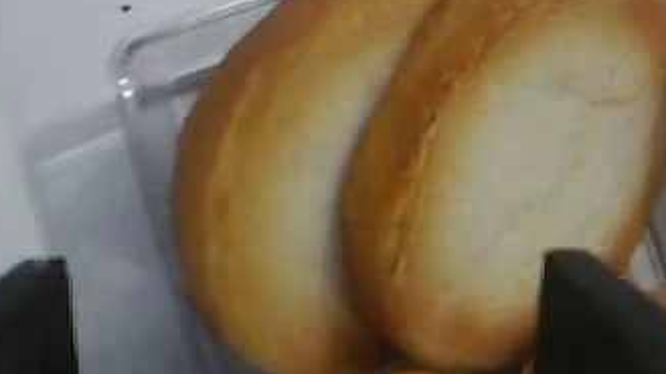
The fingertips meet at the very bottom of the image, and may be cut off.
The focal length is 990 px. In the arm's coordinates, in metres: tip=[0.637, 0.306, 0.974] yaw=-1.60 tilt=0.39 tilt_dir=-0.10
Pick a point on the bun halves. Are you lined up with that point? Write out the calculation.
Bun halves: at (436, 170)
Spot straight below the gripper: (287, 284)
Gap right in the image ≈ 0.027 m
Gap up in the image ≈ 0.022 m
Image right, in the arm's axes = (cos(yaw), sin(yaw)) = (cos(-1.60), sin(-1.60)) = (-0.029, -1.000)
Image up, in the arm's axes = (-sin(yaw), cos(yaw)) = (1.000, -0.029)
Move = gap right × image right + gap up × image up = 0.027 × (-0.029, -1.000) + 0.022 × (1.000, -0.029) = (0.021, -0.028) m
New position = tip + move = (0.637, 0.306) + (0.021, -0.028) = (0.658, 0.278) m
Length of the move = √(0.021² + (-0.028)²) = 0.035 m
Lined up (within 0.02 m)? 0.035 ≥ 0.02, so no
